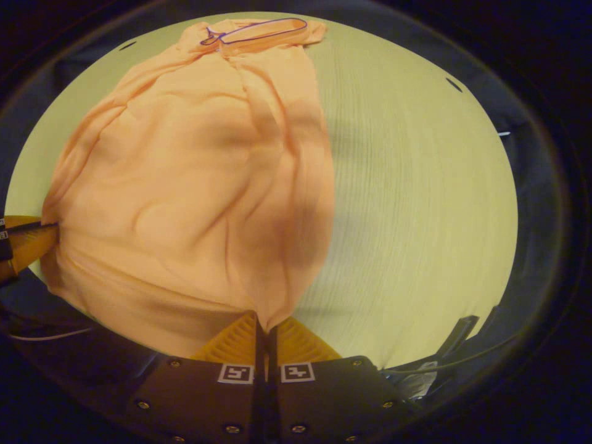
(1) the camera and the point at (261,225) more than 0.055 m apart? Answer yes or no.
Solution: yes
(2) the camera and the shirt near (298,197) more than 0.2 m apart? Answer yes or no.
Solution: no
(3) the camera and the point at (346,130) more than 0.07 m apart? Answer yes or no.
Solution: yes
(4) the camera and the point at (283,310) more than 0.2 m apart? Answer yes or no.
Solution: no
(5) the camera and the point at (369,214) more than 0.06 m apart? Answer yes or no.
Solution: yes
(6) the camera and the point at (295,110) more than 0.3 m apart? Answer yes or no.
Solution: no
